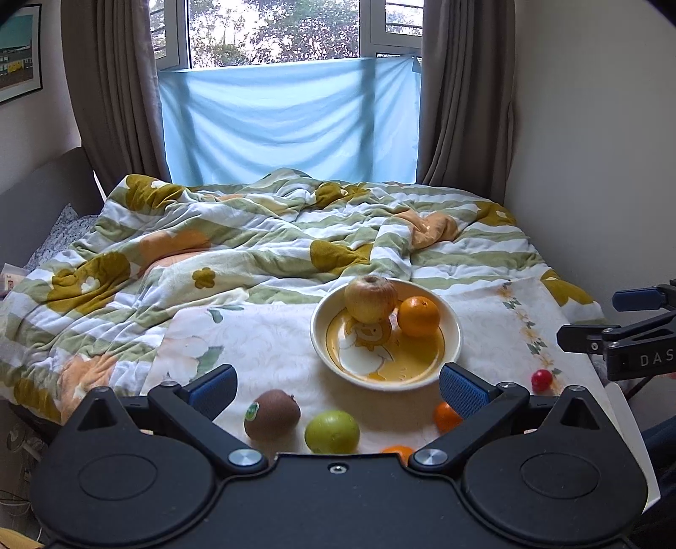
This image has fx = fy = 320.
distance from camera to the surface at 272,77?
Answer: The depth is 119.3 centimetres.
distance from camera to the surface at 360,218?
Answer: The depth is 105.6 centimetres.
distance from camera to the surface at 401,394?
Answer: The depth is 35.4 centimetres.
distance from camera to the surface at 538,95?
Answer: The depth is 87.5 centimetres.
distance from camera to the surface at 473,195?
Answer: The depth is 127.9 centimetres.
distance from camera to the surface at 574,410?
Answer: The depth is 7.4 centimetres.
